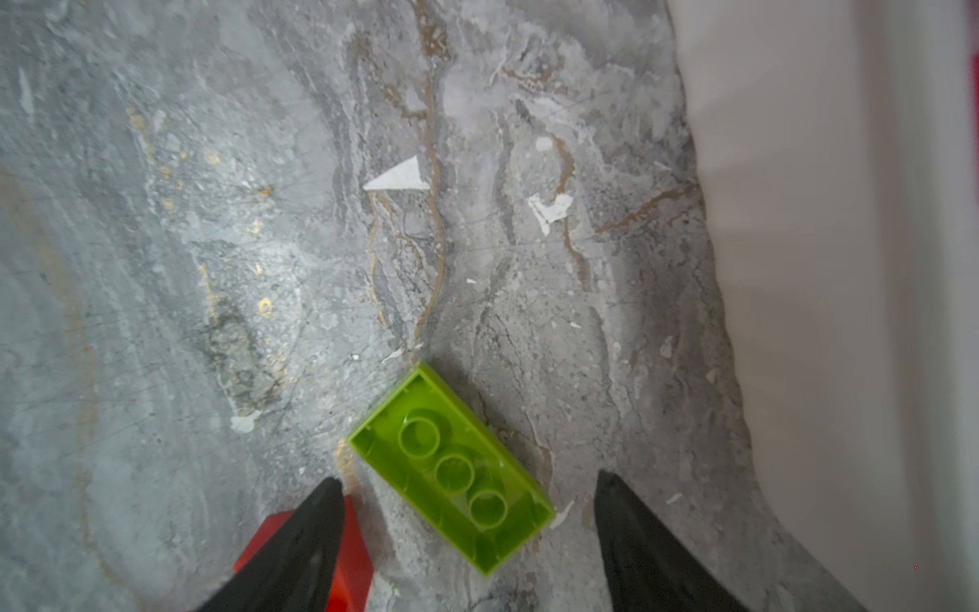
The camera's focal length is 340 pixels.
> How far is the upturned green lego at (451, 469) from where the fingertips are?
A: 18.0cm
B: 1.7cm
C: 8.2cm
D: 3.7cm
B
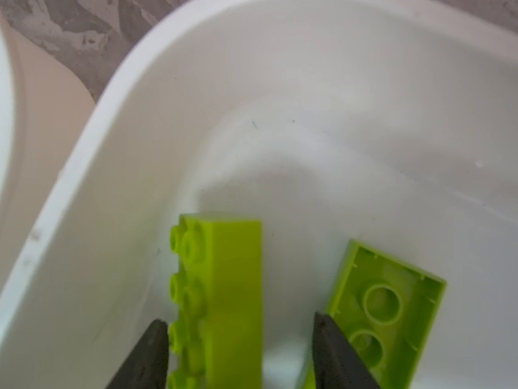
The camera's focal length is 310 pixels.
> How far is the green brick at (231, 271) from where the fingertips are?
1.8cm
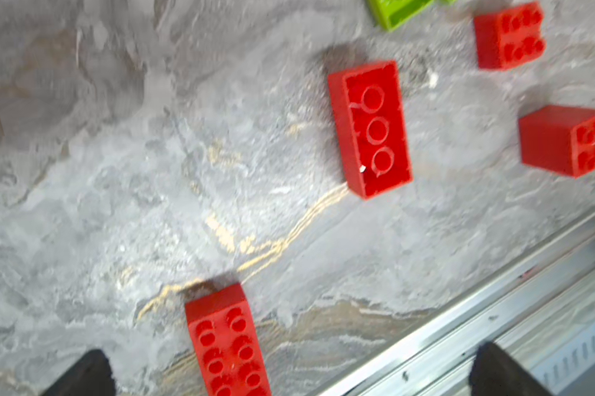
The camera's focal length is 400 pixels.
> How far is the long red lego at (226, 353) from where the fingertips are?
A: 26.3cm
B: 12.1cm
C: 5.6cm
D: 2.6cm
B
